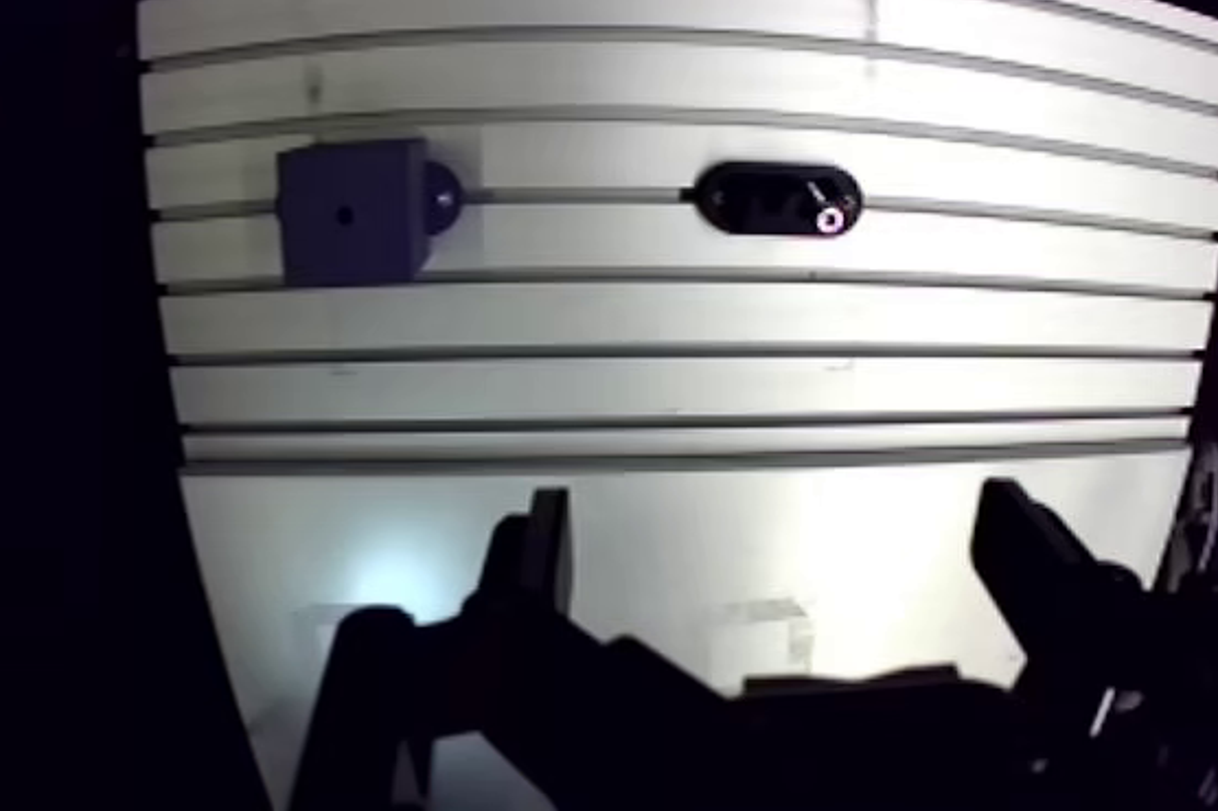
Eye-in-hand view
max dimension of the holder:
11.4 cm.
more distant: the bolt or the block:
The bolt.
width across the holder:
4.5 cm.
